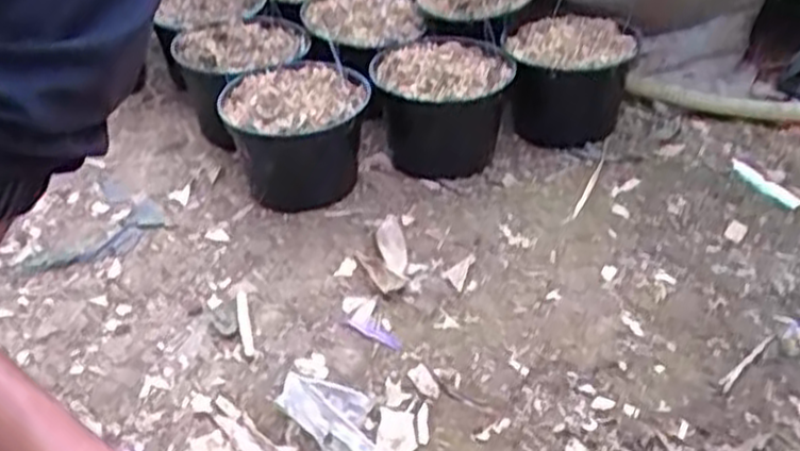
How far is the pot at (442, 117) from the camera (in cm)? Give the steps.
Edge pixels: (369, 74), (516, 74)
Actual span ≈ 15.6 cm
Span in the image = 516 − 369 = 147 px
Focal length ≈ 840 px
Distance = focal length × actual span ÷ span in the image = 840 × 15.6 ÷ 147 = 89.1 cm
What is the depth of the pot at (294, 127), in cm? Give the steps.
Edge pixels: (216, 103), (369, 103)
Actual span ≈ 15.8 cm
Span in the image = 369 − 216 = 153 px
Distance = focal length × actual span ÷ span in the image = 840 × 15.8 ÷ 153 = 86.7 cm
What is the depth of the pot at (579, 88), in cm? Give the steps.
Edge pixels: (571, 12), (571, 147)
Actual span ≈ 15.0 cm
Span in the image = 147 − 12 = 135 px
Distance = focal length × actual span ÷ span in the image = 840 × 15.0 ÷ 135 = 93.3 cm
